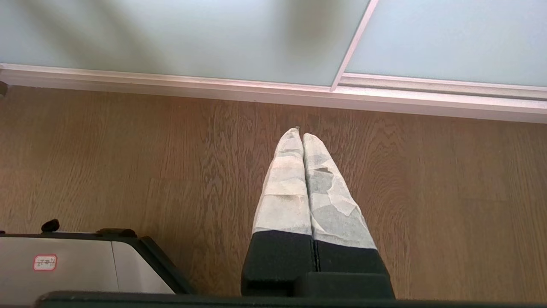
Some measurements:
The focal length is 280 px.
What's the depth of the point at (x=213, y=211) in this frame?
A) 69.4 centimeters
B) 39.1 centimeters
A
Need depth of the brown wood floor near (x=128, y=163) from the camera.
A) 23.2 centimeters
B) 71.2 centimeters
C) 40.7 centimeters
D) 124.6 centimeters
B
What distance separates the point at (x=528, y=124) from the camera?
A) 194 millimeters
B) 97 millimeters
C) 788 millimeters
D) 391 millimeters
C
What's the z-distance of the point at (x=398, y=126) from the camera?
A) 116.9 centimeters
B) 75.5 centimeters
B
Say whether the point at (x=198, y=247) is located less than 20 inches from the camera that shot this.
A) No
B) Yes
A
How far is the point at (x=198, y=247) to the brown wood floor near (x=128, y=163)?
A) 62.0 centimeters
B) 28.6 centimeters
B
